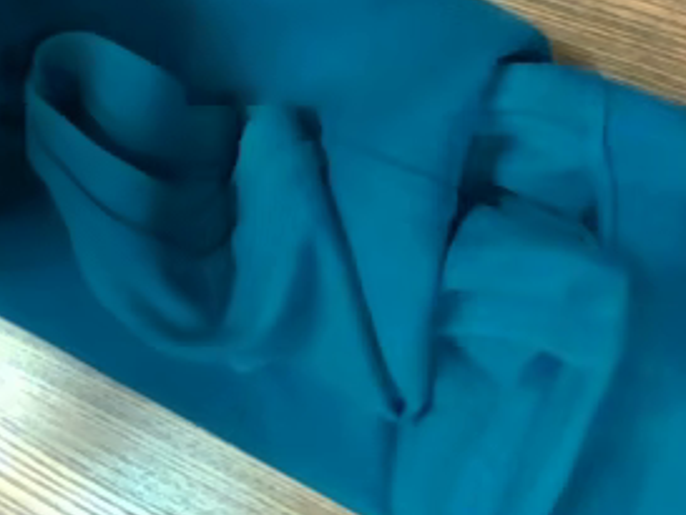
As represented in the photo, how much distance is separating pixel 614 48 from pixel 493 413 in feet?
0.441

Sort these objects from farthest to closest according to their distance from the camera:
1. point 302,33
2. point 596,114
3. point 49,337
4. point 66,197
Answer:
point 49,337 > point 302,33 > point 66,197 > point 596,114

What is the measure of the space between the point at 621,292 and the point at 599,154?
44 millimetres

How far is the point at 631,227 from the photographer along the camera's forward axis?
0.863 ft

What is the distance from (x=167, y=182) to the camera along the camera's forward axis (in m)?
0.276

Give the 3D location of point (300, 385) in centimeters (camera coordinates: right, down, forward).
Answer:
(-1.6, 4.9, 31.6)

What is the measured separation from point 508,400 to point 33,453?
229mm

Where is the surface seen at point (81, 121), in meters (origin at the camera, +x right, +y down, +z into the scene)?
(-0.090, -0.047, 0.282)

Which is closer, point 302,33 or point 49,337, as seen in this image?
point 302,33

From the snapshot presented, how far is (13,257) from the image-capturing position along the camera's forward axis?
36.0 centimetres

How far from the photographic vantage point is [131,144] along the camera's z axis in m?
0.281

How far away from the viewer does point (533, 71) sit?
0.876ft

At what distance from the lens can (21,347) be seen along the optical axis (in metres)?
0.376

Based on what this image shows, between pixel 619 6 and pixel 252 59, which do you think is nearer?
pixel 619 6

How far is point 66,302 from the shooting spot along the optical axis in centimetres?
35.9

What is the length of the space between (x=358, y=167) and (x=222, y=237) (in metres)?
0.053

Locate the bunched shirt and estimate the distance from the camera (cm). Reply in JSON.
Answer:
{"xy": [307, 212], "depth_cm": 27.0}

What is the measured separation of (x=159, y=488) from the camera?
361 millimetres
